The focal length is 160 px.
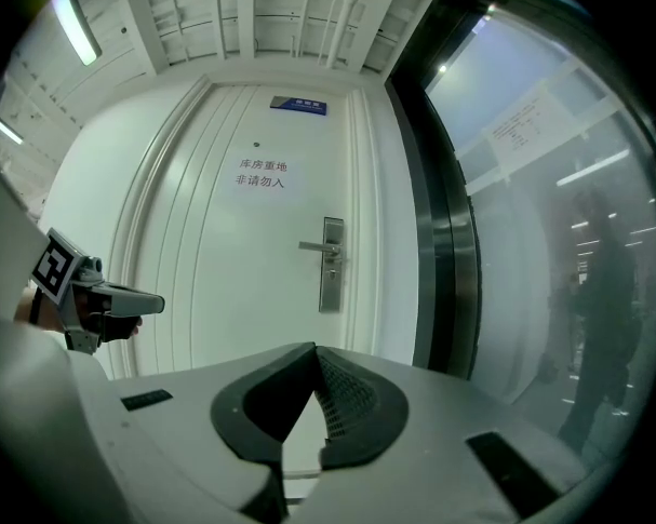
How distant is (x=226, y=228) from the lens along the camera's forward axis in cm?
49.7

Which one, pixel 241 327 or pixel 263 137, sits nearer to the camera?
pixel 241 327

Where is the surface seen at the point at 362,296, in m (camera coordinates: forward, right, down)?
(0.531, 0.116, 0.115)

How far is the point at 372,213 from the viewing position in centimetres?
57.7

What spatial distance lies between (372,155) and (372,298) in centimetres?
59.2

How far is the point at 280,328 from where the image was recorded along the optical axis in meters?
0.492

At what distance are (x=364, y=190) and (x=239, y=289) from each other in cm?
57.1

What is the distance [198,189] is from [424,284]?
0.948 m

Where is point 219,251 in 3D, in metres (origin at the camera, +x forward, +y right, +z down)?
(0.482, -0.360, -0.038)

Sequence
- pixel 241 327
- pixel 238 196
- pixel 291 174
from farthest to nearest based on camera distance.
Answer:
pixel 291 174 → pixel 238 196 → pixel 241 327

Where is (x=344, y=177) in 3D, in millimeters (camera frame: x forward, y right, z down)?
(634, 69, -350)

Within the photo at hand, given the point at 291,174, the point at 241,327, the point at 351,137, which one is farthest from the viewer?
the point at 351,137

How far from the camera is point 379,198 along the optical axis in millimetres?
593

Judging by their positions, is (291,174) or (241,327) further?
(291,174)

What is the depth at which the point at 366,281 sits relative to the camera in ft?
1.768

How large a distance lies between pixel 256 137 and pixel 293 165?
23.0cm

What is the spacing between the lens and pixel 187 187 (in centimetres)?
47.8

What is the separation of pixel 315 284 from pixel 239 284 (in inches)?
9.84

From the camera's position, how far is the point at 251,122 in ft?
1.895

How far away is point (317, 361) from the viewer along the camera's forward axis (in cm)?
9.5

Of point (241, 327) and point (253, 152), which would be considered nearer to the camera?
point (241, 327)

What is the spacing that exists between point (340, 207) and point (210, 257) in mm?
502

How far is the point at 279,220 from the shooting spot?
1.792 ft
